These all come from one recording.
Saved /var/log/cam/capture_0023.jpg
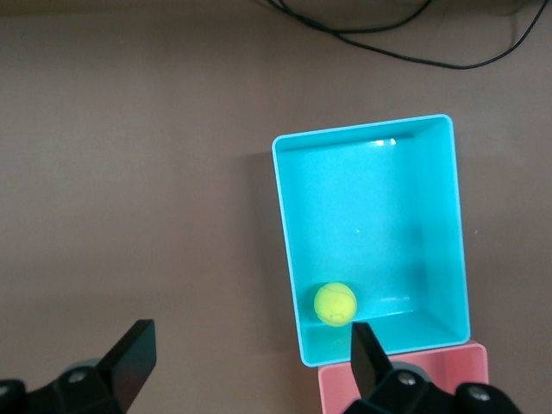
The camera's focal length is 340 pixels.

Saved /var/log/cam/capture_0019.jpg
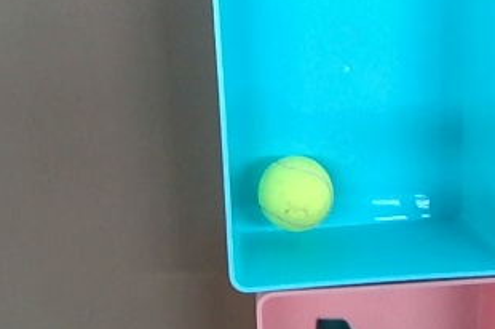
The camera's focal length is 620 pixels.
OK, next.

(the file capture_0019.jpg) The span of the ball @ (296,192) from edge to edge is sixty-four millimetres.
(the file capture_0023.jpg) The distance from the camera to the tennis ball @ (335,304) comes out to four hundred ninety-six millimetres.
